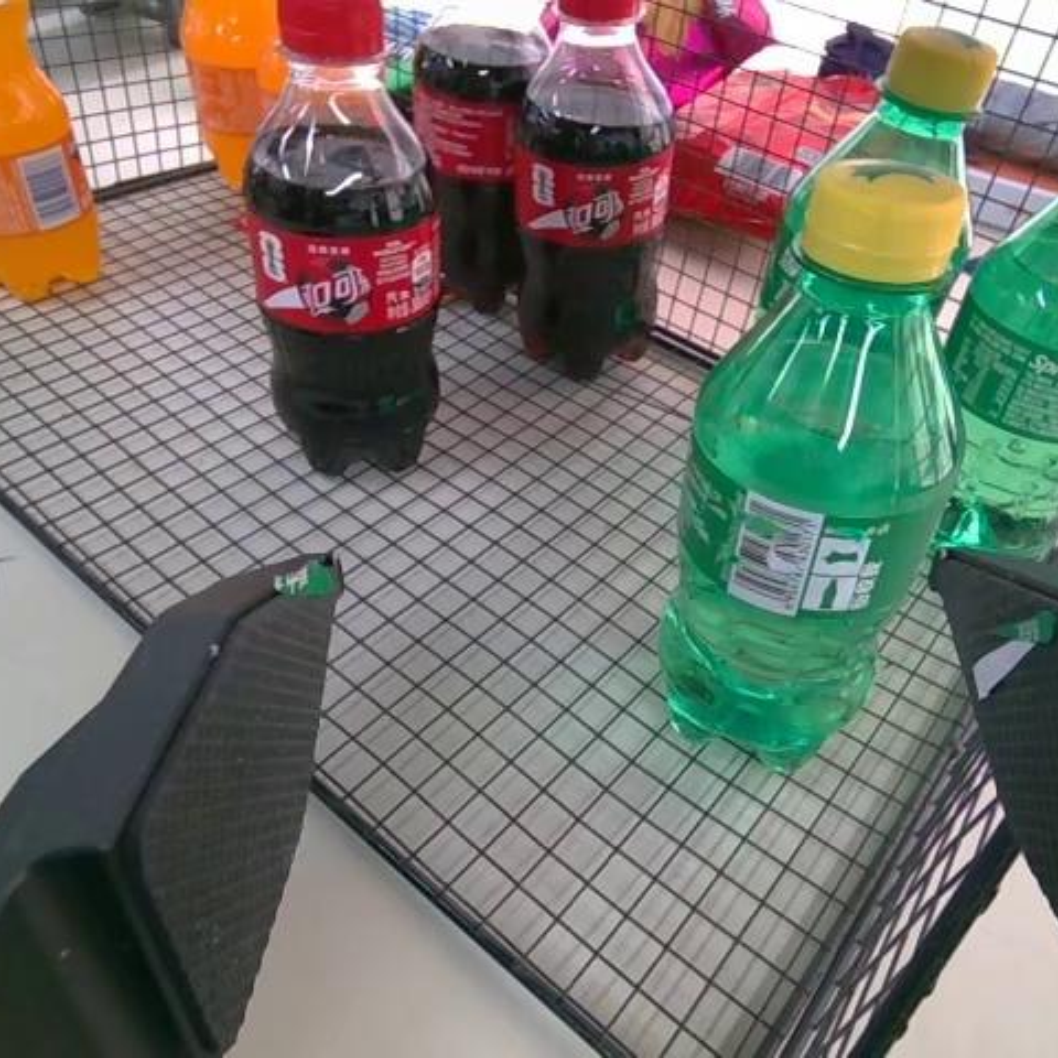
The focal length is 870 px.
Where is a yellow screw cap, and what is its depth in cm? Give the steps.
Position in the image: (884, 225)
Opposite edges: (806, 209), (959, 234)
Span in pixels = sqrt((959 - 806)^2 + (234 - 209)^2) = 155 px
True span: about 2.9 cm
Depth = focal length * true span / span in pixels = 870 * 2.9 / 155 = 16.3 cm
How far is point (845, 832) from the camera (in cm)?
24.7
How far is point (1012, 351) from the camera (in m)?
0.263
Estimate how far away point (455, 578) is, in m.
0.302
